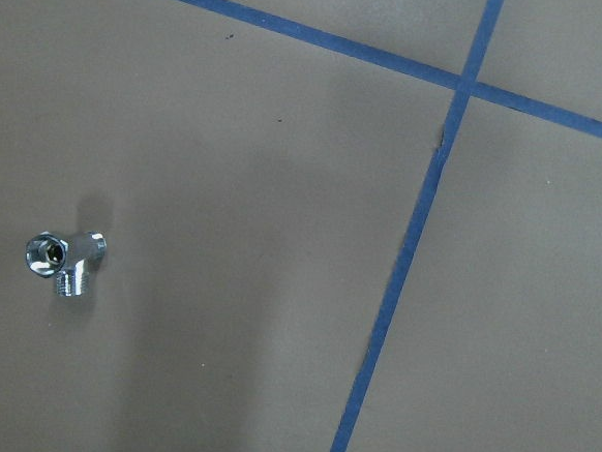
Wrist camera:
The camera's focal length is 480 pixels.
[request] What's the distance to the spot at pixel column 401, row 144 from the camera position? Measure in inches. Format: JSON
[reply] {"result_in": 12.5}
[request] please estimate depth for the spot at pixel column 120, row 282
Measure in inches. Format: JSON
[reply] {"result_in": 12.9}
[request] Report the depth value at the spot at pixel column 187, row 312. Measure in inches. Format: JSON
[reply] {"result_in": 12.9}
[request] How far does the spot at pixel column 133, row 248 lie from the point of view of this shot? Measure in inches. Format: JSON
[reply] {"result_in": 12.9}
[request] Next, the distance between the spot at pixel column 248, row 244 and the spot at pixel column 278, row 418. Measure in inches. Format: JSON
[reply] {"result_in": 4.8}
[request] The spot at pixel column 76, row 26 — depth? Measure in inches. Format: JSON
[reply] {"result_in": 12.7}
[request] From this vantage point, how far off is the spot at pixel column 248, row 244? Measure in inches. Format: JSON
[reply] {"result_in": 12.8}
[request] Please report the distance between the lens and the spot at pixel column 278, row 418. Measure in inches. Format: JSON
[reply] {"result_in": 13.0}
